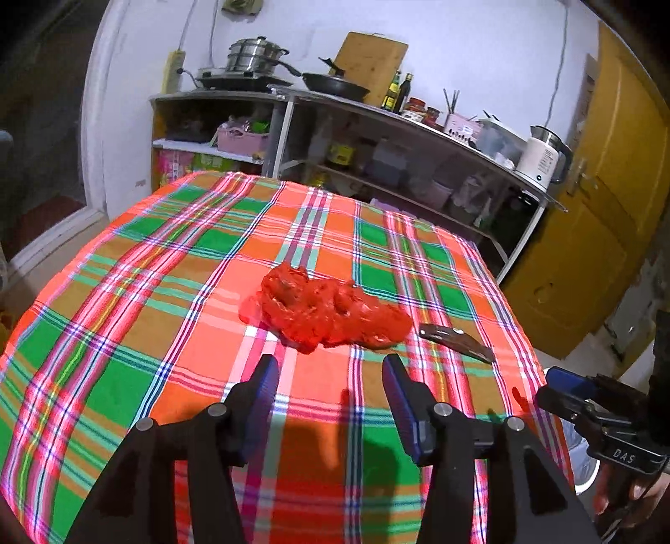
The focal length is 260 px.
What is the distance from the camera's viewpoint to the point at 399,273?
314mm

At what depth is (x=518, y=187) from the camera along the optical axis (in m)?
0.989

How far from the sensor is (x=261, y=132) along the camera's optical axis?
2.643 feet

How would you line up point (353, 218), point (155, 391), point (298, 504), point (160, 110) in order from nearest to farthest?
point (298, 504) → point (155, 391) → point (353, 218) → point (160, 110)

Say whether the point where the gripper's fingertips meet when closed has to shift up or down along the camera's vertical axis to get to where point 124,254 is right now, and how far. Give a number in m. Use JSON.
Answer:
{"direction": "up", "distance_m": 0.076}

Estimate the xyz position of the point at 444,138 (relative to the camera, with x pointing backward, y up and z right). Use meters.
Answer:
(-0.672, 0.504, 0.367)

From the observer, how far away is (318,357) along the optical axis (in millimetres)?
190

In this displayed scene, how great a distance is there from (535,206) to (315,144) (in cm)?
113.0

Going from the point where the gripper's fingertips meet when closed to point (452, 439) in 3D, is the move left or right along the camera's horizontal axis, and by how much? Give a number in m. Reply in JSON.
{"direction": "right", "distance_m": 0.035}

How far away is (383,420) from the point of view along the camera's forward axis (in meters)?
0.163

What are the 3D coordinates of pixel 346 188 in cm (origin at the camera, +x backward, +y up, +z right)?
(-120.1, 51.8, 7.1)

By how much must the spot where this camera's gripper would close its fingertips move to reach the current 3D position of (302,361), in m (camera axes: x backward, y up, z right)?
(-0.054, -0.016, -0.022)

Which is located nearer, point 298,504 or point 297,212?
point 298,504

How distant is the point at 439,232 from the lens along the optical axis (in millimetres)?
459

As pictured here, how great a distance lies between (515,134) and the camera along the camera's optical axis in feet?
2.306

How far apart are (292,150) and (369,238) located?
833mm

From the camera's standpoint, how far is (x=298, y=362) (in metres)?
0.183

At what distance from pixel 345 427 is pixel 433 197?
45.09 inches

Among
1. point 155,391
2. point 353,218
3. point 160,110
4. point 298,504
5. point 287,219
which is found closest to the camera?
point 298,504

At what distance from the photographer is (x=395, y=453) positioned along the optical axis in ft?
0.479

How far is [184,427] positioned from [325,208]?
0.370 meters

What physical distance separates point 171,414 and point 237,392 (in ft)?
0.273

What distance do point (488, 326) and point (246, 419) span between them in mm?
307

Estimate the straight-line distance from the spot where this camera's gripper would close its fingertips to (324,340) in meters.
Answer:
0.057

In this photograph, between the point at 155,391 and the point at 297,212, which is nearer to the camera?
the point at 155,391

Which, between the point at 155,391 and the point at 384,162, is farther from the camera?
the point at 384,162

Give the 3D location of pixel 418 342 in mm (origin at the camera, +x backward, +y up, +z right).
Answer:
(-231, -47, 82)
